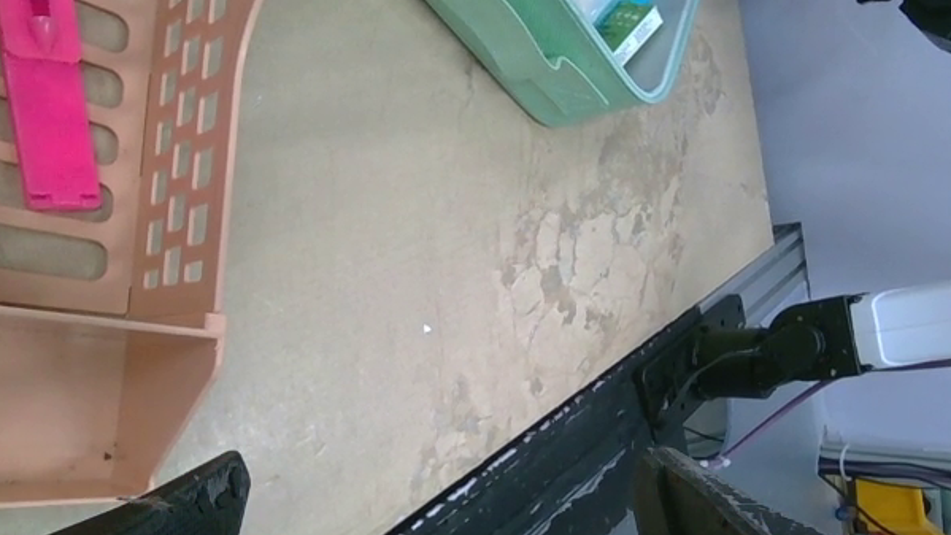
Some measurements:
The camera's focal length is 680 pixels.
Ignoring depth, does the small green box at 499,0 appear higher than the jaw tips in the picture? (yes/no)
Yes.
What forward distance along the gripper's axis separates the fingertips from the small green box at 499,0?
The small green box at 499,0 is 30.6 cm ahead.
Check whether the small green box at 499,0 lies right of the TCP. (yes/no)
Yes
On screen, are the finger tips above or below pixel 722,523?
In the shot, the finger tips are above pixel 722,523.
